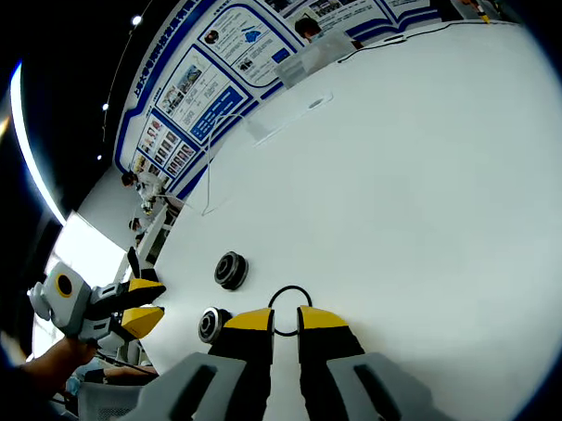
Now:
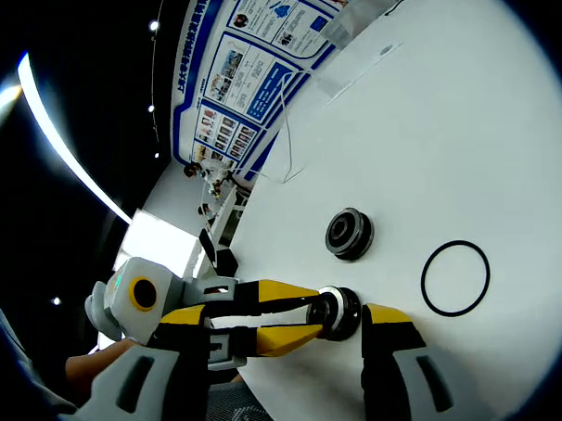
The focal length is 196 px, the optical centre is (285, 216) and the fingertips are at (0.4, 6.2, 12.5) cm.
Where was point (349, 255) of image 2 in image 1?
[228, 286]
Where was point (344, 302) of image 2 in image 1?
[219, 320]
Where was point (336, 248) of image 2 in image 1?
[219, 280]
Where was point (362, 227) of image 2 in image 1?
[236, 267]
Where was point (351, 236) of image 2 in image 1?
[228, 273]
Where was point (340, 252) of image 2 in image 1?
[222, 283]
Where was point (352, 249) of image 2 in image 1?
[229, 282]
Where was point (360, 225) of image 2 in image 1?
[235, 266]
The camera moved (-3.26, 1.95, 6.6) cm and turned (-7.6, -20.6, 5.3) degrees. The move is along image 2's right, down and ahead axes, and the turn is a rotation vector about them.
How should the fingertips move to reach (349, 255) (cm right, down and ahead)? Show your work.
In image 1: (228, 286)
Lens distortion: too large to triangulate
Depth by eye ≈ 14.9 cm
Right of the camera ≈ 5.1 cm
Down from the camera ≈ 3.1 cm
Offset = (right, down, depth) - fingertips = (5.1, 3.1, 14.9) - (0.4, 6.2, 12.5) = (4.7, -3.1, 2.4) cm
Would the fingertips close on that exact spot? no
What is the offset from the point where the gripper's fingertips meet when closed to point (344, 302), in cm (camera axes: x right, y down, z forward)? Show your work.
In image 1: (219, 320)
Lens distortion: too large to triangulate
Depth by eye ≈ 12.0 cm
Right of the camera ≈ 4.0 cm
Down from the camera ≈ 5.9 cm
Offset = (right, down, depth) - fingertips = (4.0, 5.9, 12.0) - (0.4, 6.2, 12.5) = (3.6, -0.3, -0.5) cm
Would the fingertips close on that exact spot? maybe
